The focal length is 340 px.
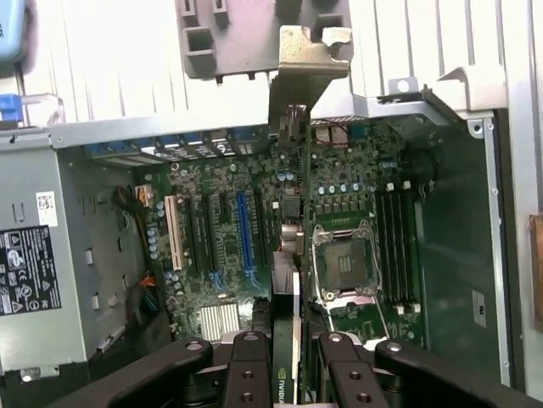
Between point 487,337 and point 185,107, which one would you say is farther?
point 185,107

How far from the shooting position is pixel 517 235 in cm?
25.6

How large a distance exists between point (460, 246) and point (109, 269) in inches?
12.98

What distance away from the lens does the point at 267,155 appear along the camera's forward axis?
396 millimetres

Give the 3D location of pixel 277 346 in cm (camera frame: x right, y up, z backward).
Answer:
(0.3, -5.3, -12.7)

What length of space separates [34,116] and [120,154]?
0.077m

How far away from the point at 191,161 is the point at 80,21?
0.723ft

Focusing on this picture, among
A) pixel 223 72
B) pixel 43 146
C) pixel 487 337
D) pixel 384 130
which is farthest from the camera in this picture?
pixel 223 72

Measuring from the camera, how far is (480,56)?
0.420 m

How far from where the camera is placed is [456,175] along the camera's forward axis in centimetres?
30.6

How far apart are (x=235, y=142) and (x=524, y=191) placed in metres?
0.390

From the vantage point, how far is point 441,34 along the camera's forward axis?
41.7 cm

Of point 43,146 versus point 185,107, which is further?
point 185,107

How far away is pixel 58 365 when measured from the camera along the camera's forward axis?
9.96 inches

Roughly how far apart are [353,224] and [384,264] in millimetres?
62

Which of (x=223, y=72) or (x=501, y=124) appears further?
(x=223, y=72)

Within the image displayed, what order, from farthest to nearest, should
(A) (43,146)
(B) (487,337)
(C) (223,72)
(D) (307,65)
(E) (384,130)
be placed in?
(C) (223,72) > (E) (384,130) > (B) (487,337) > (A) (43,146) > (D) (307,65)

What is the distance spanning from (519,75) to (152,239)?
0.502m

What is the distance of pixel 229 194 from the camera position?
396mm

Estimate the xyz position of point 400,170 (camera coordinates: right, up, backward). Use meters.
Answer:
(0.156, 0.045, -0.401)

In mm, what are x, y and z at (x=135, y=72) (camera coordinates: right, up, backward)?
(-166, 165, -406)

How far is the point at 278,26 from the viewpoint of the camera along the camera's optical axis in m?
0.402

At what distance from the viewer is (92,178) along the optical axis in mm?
294
